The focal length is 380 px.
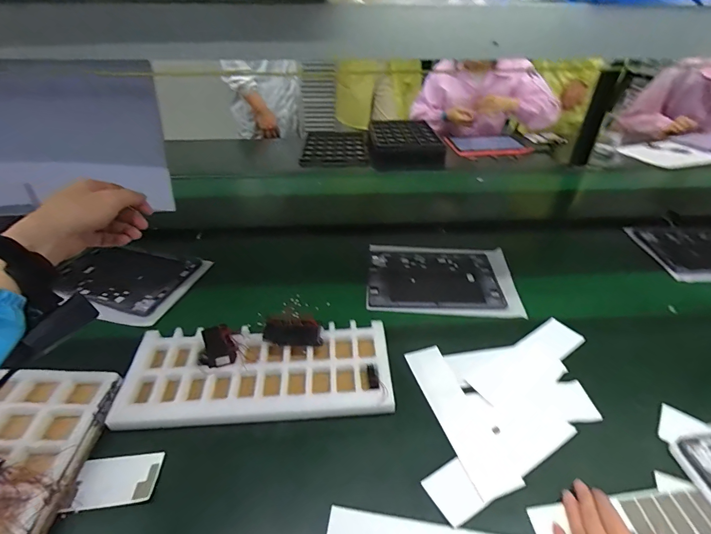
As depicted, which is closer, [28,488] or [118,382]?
[28,488]

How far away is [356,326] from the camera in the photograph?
23.96 inches

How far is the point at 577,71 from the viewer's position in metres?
1.590

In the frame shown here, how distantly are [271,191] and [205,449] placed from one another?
81.1 cm

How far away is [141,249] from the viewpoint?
780 millimetres

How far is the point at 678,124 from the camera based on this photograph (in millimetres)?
1382

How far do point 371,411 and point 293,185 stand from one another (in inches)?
31.64

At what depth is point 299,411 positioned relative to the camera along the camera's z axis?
51.3 cm

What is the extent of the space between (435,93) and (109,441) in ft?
4.930

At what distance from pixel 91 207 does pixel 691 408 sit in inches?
31.16

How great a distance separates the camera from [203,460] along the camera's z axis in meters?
0.469

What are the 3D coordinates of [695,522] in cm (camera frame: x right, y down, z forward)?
(38.0, 28.5, 42.6)

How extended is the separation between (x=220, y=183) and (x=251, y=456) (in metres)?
0.816

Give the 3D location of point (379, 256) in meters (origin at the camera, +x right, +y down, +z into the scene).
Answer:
(0.050, -0.022, 0.799)

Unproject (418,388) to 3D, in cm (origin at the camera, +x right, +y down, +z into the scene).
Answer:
(8.9, 17.2, 54.2)

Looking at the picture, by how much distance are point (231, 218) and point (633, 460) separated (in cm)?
105.0

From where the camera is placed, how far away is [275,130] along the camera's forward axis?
5.069ft

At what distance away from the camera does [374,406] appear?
0.510m

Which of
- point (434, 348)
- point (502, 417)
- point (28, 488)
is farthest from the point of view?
point (434, 348)

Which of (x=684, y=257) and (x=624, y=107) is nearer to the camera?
(x=684, y=257)

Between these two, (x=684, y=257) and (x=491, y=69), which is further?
(x=491, y=69)

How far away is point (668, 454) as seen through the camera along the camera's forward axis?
18.91 inches

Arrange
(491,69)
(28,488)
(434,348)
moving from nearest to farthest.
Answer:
(28,488) → (434,348) → (491,69)
